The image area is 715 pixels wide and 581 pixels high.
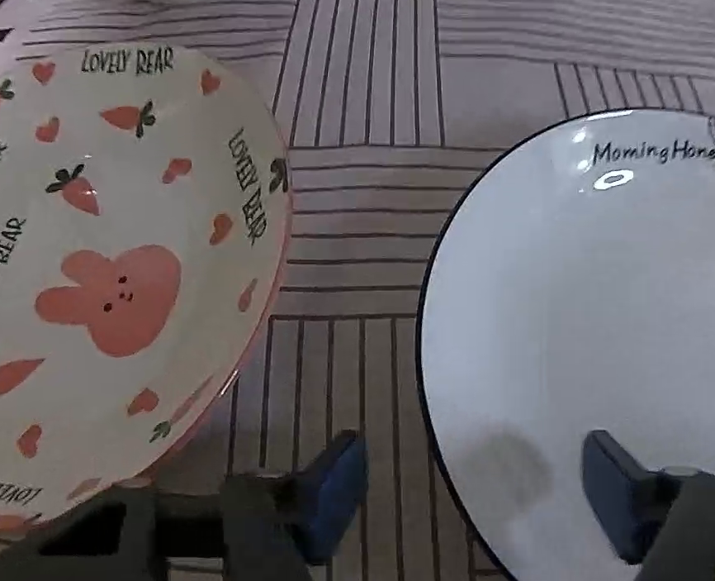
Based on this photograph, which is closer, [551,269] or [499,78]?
[551,269]

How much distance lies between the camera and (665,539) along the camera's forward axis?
0.234 ft

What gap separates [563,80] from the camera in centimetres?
26.0

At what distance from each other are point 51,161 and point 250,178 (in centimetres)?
10.1

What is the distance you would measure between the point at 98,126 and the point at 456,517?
0.670 ft

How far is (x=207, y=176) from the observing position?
0.221 metres

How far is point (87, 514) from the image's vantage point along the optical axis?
0.085 meters

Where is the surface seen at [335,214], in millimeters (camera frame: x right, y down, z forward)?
(-8, -28, 231)

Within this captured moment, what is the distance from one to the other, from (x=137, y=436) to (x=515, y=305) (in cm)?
12.3

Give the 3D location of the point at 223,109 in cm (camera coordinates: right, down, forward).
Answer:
(-5.1, -6.6, 22.0)

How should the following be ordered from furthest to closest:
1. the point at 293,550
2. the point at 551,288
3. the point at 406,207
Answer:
the point at 406,207 → the point at 551,288 → the point at 293,550

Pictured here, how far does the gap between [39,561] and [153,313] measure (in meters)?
0.137

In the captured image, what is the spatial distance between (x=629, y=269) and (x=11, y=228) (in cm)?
23.8

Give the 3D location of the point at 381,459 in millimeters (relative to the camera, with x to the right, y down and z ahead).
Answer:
(6, 51, 183)

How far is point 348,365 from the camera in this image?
200 mm

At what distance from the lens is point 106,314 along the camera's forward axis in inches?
8.04

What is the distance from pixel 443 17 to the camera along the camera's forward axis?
0.960 feet

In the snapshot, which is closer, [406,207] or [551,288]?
[551,288]

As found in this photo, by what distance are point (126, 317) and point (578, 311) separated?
0.500 ft

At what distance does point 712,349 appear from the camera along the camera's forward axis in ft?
0.622

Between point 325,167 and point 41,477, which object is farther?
point 325,167

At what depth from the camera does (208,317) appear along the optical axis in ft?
0.637

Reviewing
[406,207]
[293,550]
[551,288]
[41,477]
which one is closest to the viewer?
[293,550]
